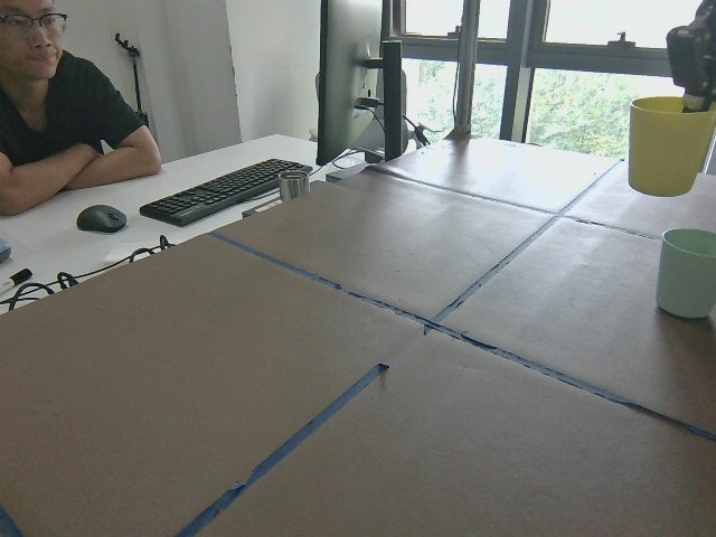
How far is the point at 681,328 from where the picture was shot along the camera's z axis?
56.0cm

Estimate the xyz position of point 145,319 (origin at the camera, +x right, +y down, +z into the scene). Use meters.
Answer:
(-0.240, 0.054, 0.587)

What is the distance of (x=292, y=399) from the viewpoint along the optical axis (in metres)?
0.47

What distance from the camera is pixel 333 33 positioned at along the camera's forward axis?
2.896 feet

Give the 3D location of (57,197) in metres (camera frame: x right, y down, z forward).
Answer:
(-0.688, -0.170, 1.189)

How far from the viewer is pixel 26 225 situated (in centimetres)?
105.0

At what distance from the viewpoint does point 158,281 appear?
667 millimetres

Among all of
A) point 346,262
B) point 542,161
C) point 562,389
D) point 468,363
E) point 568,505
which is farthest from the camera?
point 542,161

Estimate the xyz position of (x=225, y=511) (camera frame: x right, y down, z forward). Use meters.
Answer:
(-0.094, 0.170, 0.367)

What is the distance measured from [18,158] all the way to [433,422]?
1.18 metres

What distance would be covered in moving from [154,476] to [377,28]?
1.01 metres

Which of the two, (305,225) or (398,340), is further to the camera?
(305,225)

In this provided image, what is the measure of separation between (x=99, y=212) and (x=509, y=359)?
0.86m

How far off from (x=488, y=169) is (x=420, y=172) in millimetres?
145

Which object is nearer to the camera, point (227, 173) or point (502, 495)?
point (502, 495)

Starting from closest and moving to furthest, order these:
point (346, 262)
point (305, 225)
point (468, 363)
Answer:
point (468, 363) → point (346, 262) → point (305, 225)

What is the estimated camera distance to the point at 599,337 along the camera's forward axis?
547 mm

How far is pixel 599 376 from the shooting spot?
492 millimetres

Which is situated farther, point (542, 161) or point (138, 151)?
point (138, 151)

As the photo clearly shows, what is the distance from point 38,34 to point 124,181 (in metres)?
0.35

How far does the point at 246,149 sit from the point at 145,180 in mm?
360

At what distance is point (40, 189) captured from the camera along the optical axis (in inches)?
44.93

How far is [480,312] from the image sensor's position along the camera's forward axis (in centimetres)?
59.1
